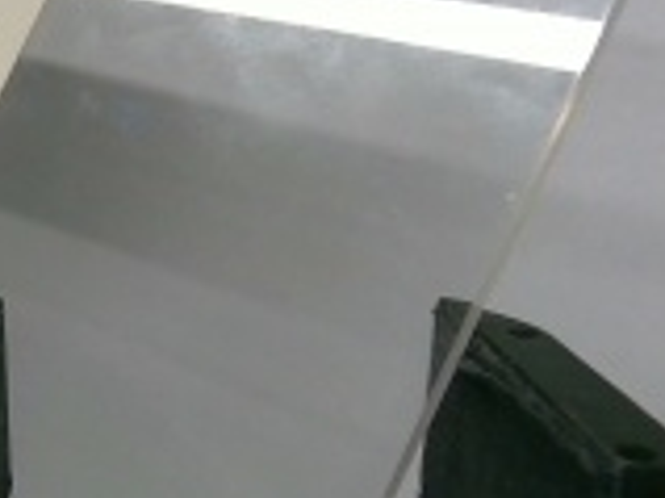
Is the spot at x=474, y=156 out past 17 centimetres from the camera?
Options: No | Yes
Yes
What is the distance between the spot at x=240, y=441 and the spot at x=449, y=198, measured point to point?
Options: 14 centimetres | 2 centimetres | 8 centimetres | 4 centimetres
8 centimetres
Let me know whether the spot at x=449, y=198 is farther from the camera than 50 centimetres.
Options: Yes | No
No
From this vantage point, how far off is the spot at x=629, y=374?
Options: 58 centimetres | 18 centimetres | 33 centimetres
18 centimetres
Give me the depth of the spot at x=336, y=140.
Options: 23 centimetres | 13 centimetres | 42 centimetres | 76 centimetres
23 centimetres
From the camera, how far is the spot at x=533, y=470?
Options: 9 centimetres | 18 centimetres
9 centimetres
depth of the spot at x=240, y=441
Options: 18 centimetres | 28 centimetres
18 centimetres
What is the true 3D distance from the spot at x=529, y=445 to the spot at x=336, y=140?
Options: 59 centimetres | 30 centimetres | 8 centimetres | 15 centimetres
15 centimetres
